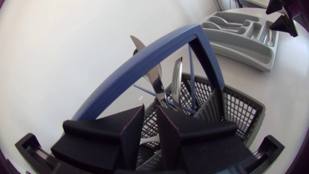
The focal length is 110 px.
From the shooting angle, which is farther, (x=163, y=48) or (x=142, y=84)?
(x=142, y=84)

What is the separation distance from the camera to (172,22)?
67.0 cm

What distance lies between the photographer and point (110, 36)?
0.55 m

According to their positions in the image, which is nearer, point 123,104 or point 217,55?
point 217,55

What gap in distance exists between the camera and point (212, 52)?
0.09 meters

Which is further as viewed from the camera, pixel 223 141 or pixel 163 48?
pixel 163 48

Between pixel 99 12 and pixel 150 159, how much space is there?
25.66 inches

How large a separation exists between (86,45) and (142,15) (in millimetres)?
368

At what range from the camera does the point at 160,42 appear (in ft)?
0.23

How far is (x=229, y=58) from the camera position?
0.895 feet

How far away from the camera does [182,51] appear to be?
46.5cm

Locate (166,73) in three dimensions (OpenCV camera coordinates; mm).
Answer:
(66, -22, 424)

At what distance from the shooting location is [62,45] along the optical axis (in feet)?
1.44

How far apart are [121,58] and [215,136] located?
0.62 meters

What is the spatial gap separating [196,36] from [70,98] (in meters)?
0.72

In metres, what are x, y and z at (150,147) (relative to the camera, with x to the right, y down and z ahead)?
(0.001, 0.144, 0.197)

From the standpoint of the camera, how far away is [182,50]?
1.542 ft
